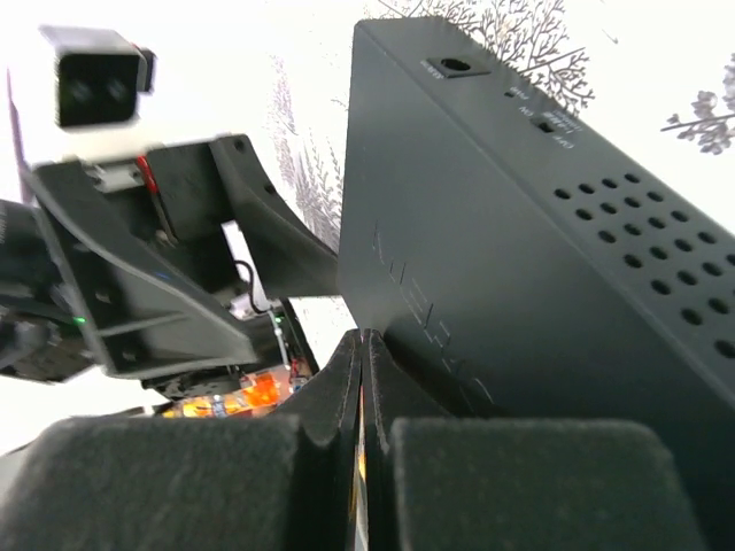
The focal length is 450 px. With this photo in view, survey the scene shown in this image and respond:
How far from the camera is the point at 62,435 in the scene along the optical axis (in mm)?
34

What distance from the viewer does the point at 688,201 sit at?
0.071m

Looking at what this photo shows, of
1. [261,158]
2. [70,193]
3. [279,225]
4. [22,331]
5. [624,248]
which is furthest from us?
[261,158]

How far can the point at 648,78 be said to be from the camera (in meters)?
0.072

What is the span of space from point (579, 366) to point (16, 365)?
36.1cm

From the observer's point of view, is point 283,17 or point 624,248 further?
point 283,17

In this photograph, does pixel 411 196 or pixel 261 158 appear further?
pixel 261 158

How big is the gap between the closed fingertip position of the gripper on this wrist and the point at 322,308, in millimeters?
191

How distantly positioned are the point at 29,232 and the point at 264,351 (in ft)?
0.875

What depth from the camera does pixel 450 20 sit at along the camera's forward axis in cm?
11.5

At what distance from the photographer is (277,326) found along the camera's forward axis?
0.487m

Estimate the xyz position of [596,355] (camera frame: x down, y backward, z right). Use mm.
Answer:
(11, -65, 33)

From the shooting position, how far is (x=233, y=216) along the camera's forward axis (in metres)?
0.266

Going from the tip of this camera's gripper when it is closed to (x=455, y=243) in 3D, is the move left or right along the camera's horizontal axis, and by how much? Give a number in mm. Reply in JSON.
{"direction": "right", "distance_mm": 19}

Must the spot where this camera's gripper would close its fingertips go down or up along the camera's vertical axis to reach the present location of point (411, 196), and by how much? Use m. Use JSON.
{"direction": "up", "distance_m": 0.039}

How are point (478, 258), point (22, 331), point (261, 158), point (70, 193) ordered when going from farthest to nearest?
point (261, 158), point (22, 331), point (70, 193), point (478, 258)

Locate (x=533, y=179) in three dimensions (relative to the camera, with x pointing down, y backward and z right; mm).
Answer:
(-16, -72, 26)

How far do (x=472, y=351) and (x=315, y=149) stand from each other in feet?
0.620

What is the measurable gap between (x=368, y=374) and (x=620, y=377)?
5.4cm

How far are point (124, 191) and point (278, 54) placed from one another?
0.127 metres

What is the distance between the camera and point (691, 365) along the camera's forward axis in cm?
5.2

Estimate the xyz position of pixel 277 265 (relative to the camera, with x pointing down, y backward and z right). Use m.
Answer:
(-0.008, -0.255, -0.051)

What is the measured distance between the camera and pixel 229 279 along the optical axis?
0.898 ft

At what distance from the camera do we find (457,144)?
3.27 inches

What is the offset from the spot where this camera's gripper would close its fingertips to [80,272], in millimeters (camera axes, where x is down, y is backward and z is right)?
(-23, -45, -123)

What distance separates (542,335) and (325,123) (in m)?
0.183

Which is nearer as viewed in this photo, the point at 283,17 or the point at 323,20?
the point at 323,20
